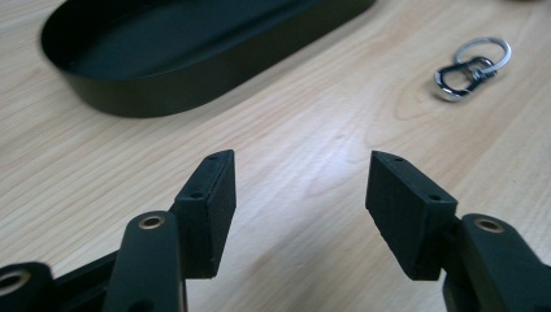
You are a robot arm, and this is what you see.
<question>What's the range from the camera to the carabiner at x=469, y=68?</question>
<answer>18.1 centimetres.</answer>
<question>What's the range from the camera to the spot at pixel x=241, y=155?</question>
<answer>15.9 centimetres.</answer>
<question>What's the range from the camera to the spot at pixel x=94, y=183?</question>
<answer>15.3 centimetres.</answer>
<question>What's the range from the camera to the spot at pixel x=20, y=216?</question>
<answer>14.3 centimetres.</answer>
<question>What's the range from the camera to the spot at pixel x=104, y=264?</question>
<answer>6.4 centimetres.</answer>
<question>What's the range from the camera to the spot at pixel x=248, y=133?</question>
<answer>16.9 centimetres.</answer>
